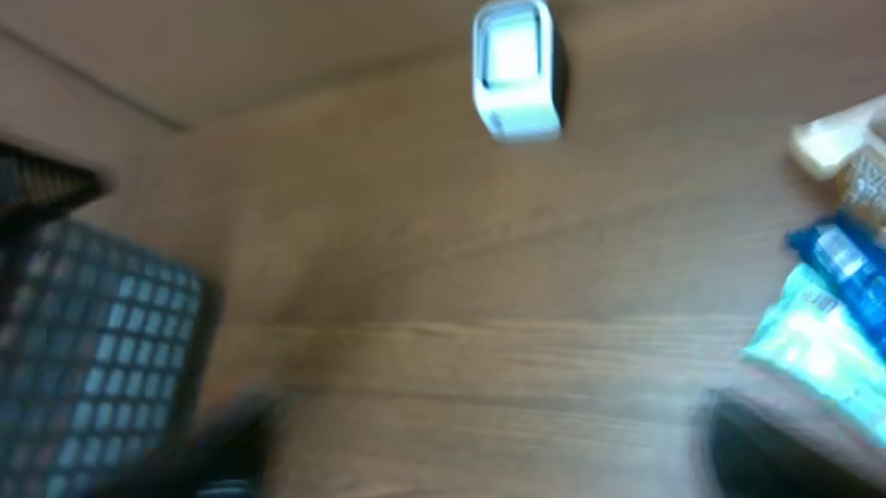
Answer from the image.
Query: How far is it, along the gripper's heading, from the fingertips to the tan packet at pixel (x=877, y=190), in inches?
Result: about 11.2 in
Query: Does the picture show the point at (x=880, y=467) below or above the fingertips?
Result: below
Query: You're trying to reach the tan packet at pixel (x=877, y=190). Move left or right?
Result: right
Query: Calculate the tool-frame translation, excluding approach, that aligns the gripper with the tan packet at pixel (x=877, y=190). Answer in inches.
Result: right 11.6 in and down 2.2 in
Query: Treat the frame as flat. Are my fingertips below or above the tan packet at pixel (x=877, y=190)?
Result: below
